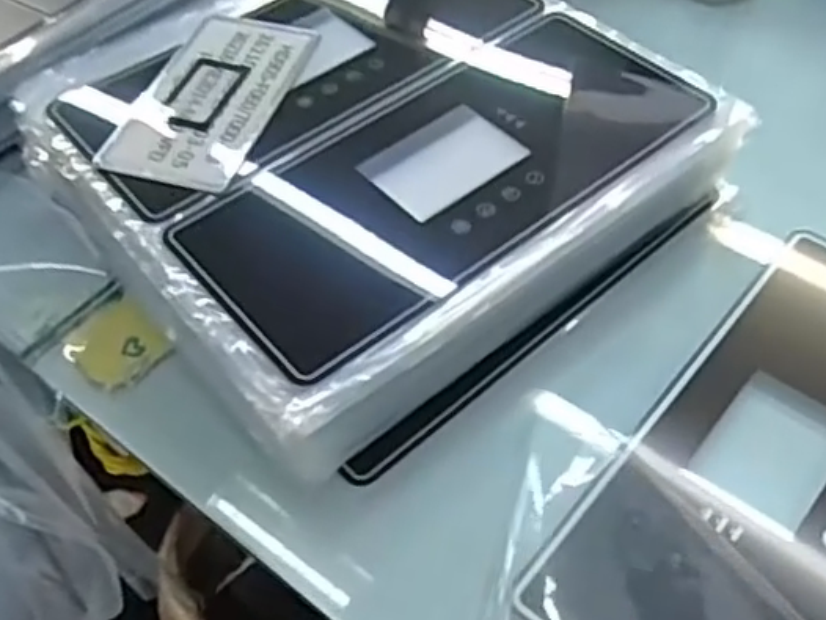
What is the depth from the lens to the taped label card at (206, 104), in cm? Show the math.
Edge pixels: (95, 165), (318, 35)
Physical span across the view ≈ 15.2 cm
Span in pixels = √((318 - 95)² + (165 - 35)²) = 258 px
Focal length ≈ 940 px
Depth = focal length · physical span / span in pixels = 940 · 15.2 / 258 = 55.4 cm
